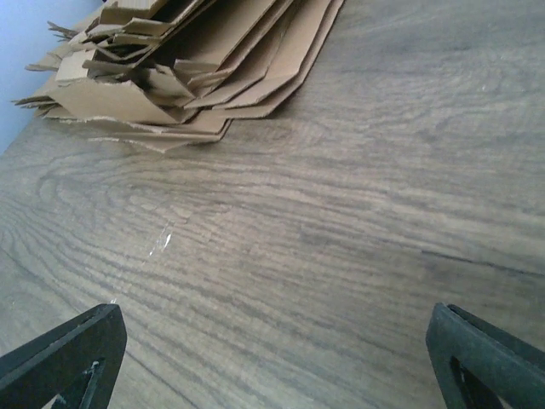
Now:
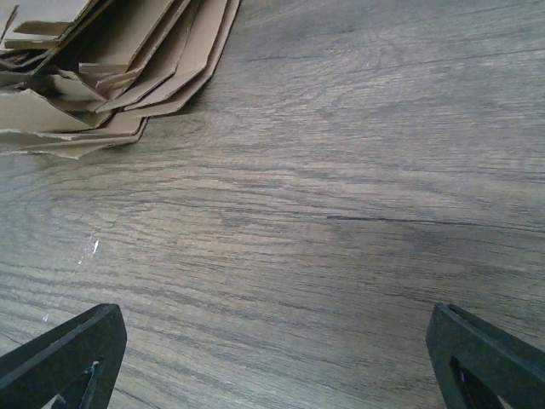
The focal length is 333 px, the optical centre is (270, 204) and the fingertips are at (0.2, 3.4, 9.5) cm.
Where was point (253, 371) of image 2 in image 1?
[321, 406]
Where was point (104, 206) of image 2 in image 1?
[179, 201]
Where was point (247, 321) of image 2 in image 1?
[319, 350]
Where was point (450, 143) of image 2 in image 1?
out of view
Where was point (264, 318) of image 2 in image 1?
[339, 350]
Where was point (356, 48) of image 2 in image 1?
[470, 68]
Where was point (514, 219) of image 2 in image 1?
out of view
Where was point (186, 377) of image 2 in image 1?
[247, 396]
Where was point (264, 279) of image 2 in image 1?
[342, 307]
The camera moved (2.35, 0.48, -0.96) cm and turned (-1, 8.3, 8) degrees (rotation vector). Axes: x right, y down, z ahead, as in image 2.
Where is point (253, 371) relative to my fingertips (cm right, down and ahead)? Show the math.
In image 1: (321, 406)
Lens distortion: small
Without the rotation = (321, 406) rotated by (1, -8.3, -8) degrees = (299, 389)
Shift in x = 299 - 253 = 46 px
Pixels from centre = 299 - 270 = 29 px
Depth = (focal length * move right - pixels from centre * move ahead) / shift = (333 * 2.35 - 29 * (-0.96)) / 46 = (782.55 - (-27.84)) / 46 = 810.39 / 46 = 17.6 cm
Right of the camera = (x - centre x) * depth / focal length = (253 - 270) * 17.6 / 333 = -0.9 cm
Down from the camera = (y - centre y) * depth / focal length = (371 - 204) * 17.6 / 333 = 8.8 cm
Offset = (right, down, depth) - fingertips = (-0.9, 8.8, 17.6) - (0.2, 3.4, 9.5) = (-1.1, 5.4, 8.1) cm
Would the fingertips close on that exact spot? no
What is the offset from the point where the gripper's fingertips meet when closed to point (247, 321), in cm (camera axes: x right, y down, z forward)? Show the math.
In image 1: (319, 350)
Lens distortion: small
Without the rotation = (319, 350) rotated by (1, -8.3, -8) degrees = (289, 336)
Shift in x = 289 - 247 = 42 px
Pixels from centre = 289 - 270 = 19 px
Depth = (focal length * move right - pixels from centre * move ahead) / shift = (333 * 2.35 - 19 * (-0.96)) / 42 = (782.55 - (-18.24)) / 42 = 800.79 / 42 = 19.1 cm
Right of the camera = (x - centre x) * depth / focal length = (247 - 270) * 19.1 / 333 = -1.3 cm
Down from the camera = (y - centre y) * depth / focal length = (321 - 204) * 19.1 / 333 = 6.7 cm
Offset = (right, down, depth) - fingertips = (-1.3, 6.7, 19.1) - (0.2, 3.4, 9.5) = (-1.5, 3.3, 9.6) cm
Would the fingertips close on that exact spot? no
